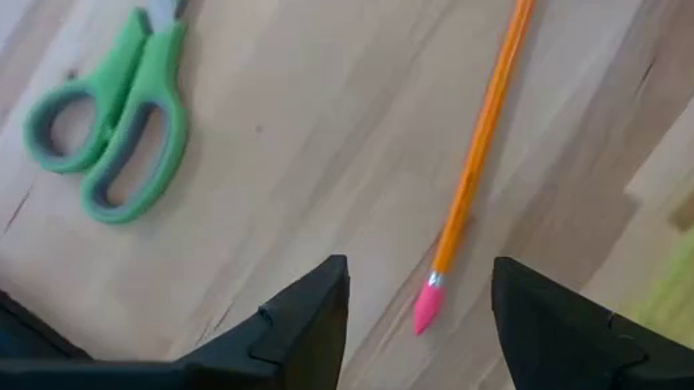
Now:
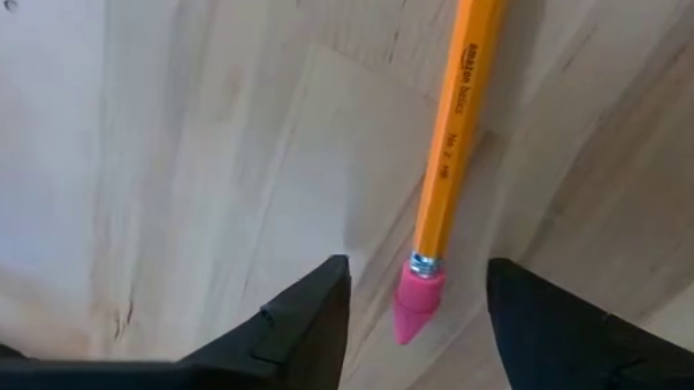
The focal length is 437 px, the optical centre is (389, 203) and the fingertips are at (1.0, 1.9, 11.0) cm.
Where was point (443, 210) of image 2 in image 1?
[451, 246]
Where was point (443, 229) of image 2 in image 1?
[450, 257]
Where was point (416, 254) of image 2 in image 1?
[434, 272]
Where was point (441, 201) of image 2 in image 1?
[451, 241]
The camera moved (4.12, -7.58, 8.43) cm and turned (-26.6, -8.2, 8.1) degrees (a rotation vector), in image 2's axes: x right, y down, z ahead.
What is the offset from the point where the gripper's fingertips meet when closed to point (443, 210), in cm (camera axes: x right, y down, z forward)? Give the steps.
In image 1: (451, 246)
Lens distortion: small
Corrected for the turn = (451, 246) rotated by (26.6, 8.2, -8.1) degrees = (515, 18)
Shift in y = 18 - 210 = -192 px
Pixels from centre = 18 - 203 = -185 px
Depth = (focal length · move down - pixels from centre · move ahead) / shift = (437 · (-7.58) - (-185) · 8.43) / (-192) = (-3312.46 - (-1559.55)) / (-192) = -1752.91 / (-192) = 9.1 cm
Right of the camera = (x - centre x) · depth / focal length = (443 - 389) · 9.1 / 437 = 1.1 cm
Down from the camera = (y - centre y) · depth / focal length = (210 - 203) · 9.1 / 437 = 0.1 cm
Offset = (right, down, depth) - fingertips = (1.1, 0.1, 9.1) - (1.0, 1.9, 11.0) = (0.1, -1.8, -1.9) cm
Would the fingertips close on that exact spot? no
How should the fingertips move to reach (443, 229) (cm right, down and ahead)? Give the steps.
In image 1: (450, 257)
Lens distortion: small
Corrected for the turn = (450, 257) rotated by (26.6, 8.2, -8.1) degrees = (514, 31)
Shift in y = 31 - 229 = -198 px
Pixels from centre = 31 - 203 = -172 px
Depth = (focal length · move down - pixels from centre · move ahead) / shift = (437 · (-7.58) - (-172) · 8.43) / (-198) = (-3312.46 - (-1449.96)) / (-198) = -1862.5 / (-198) = 9.4 cm
Right of the camera = (x - centre x) · depth / focal length = (443 - 389) · 9.4 / 437 = 1.2 cm
Down from the camera = (y - centre y) · depth / focal length = (229 - 203) · 9.4 / 437 = 0.6 cm
Offset = (right, down, depth) - fingertips = (1.2, 0.6, 9.4) - (1.0, 1.9, 11.0) = (0.2, -1.3, -1.6) cm
Would the fingertips close on that exact spot? maybe
